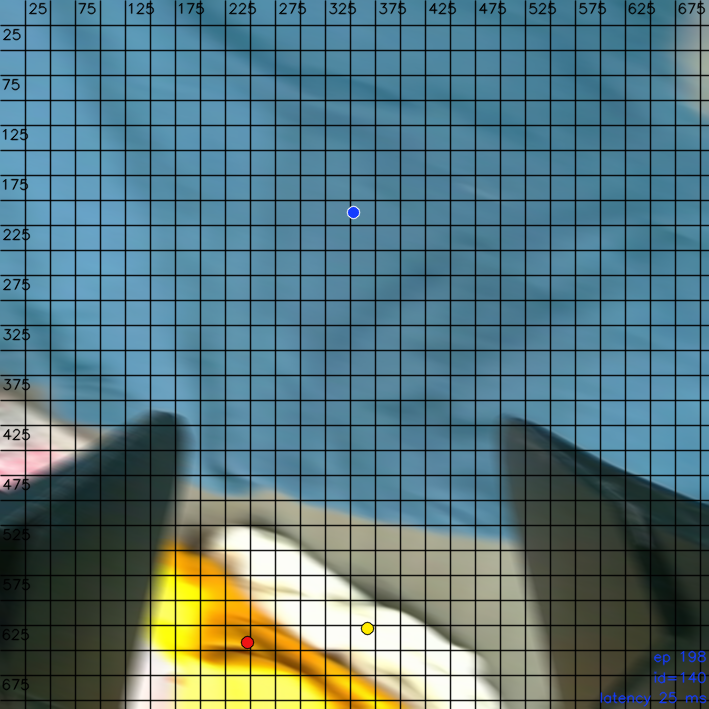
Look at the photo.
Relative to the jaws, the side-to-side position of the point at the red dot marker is 5.6 centimeters left.
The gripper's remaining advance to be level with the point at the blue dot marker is 11.8 centimeters.
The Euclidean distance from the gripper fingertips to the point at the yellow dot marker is 23.6 centimeters.
